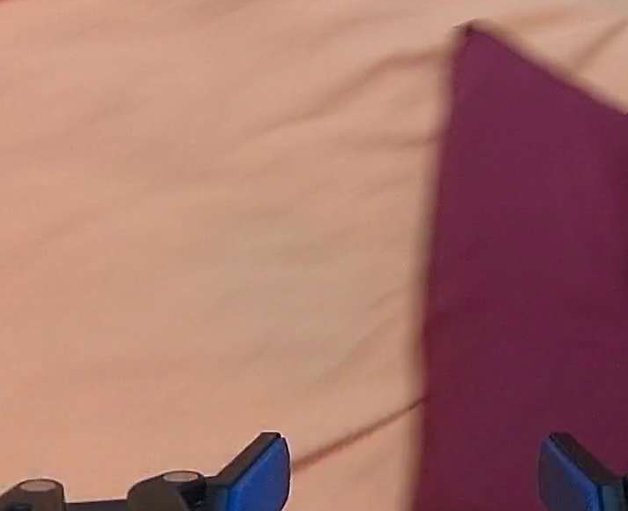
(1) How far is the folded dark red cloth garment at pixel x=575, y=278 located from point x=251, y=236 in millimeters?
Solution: Roughly 164 mm
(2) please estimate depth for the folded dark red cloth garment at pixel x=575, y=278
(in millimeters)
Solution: Roughly 318 mm
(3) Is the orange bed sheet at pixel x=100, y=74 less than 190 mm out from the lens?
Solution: No
